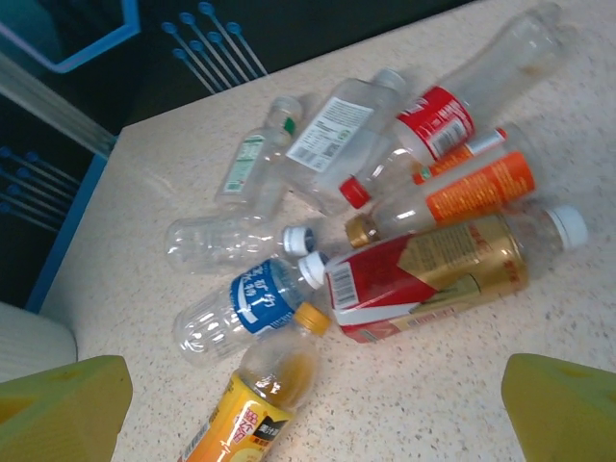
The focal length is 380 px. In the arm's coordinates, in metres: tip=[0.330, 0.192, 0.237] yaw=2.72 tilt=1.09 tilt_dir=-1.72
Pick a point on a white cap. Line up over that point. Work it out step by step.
White cap: at (568, 220)
Where the gripper would land: (465, 434)
Offset right in the image ≈ 0.099 m
Offset up in the image ≈ 0.119 m
Image right, in the arm's axes = (cos(yaw), sin(yaw)) = (cos(2.72), sin(2.72)) = (-0.912, 0.409)
Image up, in the arm's axes = (-sin(yaw), cos(yaw)) = (-0.409, -0.912)
Move = offset right * image right + offset up * image up = 0.099 * (-0.912, 0.409) + 0.119 * (-0.409, -0.912) = (-0.139, -0.068) m
Target = tip + move = (0.330, 0.192) + (-0.139, -0.068) = (0.191, 0.124) m
Length of the move = sqrt((-0.139)^2 + (-0.068)^2) = 0.155 m
Already lined up (within 0.02 m)? 0.155 >= 0.02, so no
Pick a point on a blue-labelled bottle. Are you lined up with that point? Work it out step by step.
Blue-labelled bottle: at (262, 298)
Where the gripper would land: (465, 434)
Offset right in the image ≈ -0.134 m
Offset up in the image ≈ 0.106 m
Image right, in the arm's axes = (cos(yaw), sin(yaw)) = (cos(2.72), sin(2.72)) = (-0.912, 0.409)
Image up, in the arm's axes = (-sin(yaw), cos(yaw)) = (-0.409, -0.912)
Move = offset right * image right + offset up * image up = -0.134 * (-0.912, 0.409) + 0.106 * (-0.409, -0.912) = (0.079, -0.151) m
Target = tip + move = (0.330, 0.192) + (0.079, -0.151) = (0.409, 0.041) m
Length of the move = sqrt(0.079^2 + (-0.151)^2) = 0.170 m
Lined up (within 0.02 m)? 0.170 >= 0.02, so no
